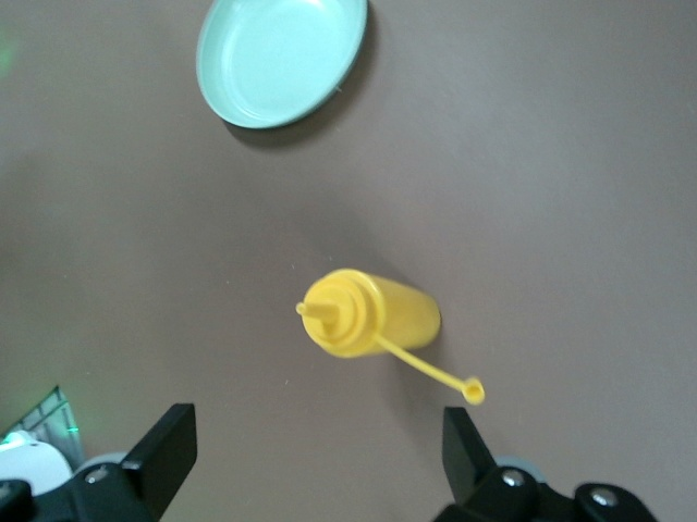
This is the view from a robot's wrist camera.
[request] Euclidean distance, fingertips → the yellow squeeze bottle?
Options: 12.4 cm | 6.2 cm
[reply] 6.2 cm
